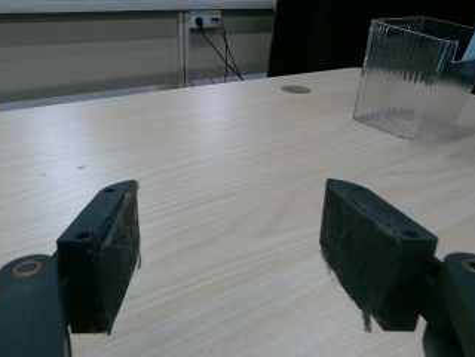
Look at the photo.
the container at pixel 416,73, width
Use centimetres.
Approximately 12.5 cm
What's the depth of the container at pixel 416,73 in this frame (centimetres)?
Approximately 33.1 cm
